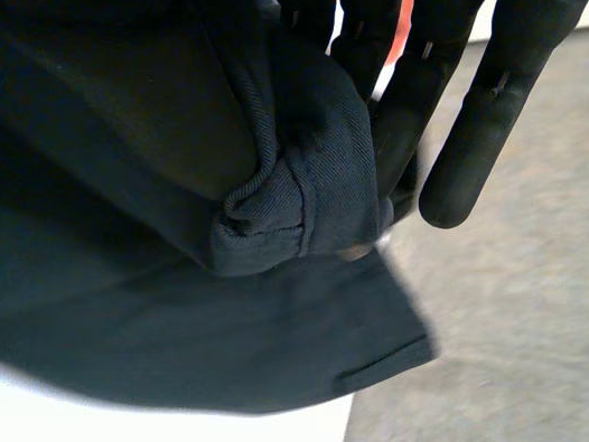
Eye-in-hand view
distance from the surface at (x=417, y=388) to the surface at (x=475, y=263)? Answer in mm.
180
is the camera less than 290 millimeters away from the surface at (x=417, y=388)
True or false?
false
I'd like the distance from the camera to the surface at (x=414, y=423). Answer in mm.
500
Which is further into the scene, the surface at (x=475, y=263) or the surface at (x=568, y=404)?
surface at (x=475, y=263)
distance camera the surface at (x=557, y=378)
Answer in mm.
468
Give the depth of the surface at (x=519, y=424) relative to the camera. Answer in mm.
459
